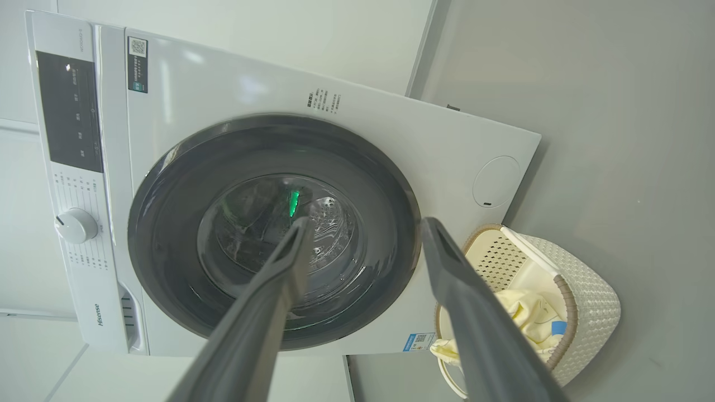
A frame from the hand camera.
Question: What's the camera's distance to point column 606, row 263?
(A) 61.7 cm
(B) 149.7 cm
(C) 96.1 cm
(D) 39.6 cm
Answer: D

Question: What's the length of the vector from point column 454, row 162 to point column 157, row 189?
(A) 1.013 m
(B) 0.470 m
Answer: B

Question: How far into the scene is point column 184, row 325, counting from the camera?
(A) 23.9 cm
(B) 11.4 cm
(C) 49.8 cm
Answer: C

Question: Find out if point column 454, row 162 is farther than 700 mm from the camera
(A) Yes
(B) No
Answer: B

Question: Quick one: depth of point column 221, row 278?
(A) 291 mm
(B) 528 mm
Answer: B

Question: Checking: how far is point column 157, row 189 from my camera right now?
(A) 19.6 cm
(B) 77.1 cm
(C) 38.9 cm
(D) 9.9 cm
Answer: C

